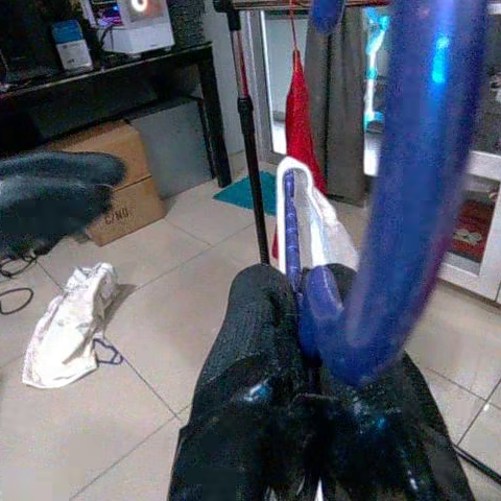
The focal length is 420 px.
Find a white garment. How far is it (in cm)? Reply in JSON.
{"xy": [58, 354], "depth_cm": 124.1}
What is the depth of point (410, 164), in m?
0.054
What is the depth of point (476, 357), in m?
1.044
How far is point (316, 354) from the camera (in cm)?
6.9
